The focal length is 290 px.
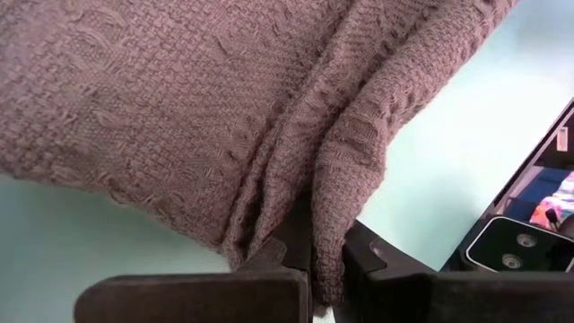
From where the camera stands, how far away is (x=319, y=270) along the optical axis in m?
0.07

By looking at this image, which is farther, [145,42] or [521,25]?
[521,25]

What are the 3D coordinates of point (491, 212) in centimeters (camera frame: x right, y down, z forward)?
(15.2, 3.6, 21.7)

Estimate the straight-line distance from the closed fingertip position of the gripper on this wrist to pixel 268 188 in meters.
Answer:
0.02

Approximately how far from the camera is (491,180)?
0.21 m

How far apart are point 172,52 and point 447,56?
8.8cm

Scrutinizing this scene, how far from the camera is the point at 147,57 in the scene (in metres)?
0.09

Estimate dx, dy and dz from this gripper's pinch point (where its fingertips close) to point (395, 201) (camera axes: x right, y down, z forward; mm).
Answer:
(44, 0, 40)

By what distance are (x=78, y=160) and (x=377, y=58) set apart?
10.2 cm

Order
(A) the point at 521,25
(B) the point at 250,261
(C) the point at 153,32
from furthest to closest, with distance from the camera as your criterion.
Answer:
(A) the point at 521,25, (C) the point at 153,32, (B) the point at 250,261

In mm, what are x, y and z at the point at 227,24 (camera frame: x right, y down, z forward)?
(-21, -46, 96)

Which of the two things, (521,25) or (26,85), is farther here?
(521,25)

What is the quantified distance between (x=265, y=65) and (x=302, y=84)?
0.050ft

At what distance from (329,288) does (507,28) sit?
0.20 m

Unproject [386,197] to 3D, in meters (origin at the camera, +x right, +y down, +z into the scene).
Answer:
(0.048, 0.016, 0.144)

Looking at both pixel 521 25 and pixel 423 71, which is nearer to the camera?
pixel 423 71

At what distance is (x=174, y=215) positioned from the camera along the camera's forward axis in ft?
0.31

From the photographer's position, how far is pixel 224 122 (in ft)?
0.33

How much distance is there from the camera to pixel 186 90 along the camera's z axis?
0.09 metres

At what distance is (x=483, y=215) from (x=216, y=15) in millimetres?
219

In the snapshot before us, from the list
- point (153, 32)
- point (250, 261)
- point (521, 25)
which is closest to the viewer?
point (250, 261)

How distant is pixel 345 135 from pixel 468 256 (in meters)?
0.15

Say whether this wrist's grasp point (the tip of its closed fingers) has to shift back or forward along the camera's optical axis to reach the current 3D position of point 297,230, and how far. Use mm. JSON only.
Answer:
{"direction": "back", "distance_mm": 30}

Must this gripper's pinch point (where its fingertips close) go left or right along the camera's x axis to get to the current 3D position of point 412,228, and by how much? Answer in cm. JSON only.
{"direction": "right", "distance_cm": 5.9}

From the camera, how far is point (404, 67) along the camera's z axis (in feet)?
0.30

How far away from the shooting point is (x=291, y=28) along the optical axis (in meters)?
0.11

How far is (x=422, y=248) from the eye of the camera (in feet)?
0.57
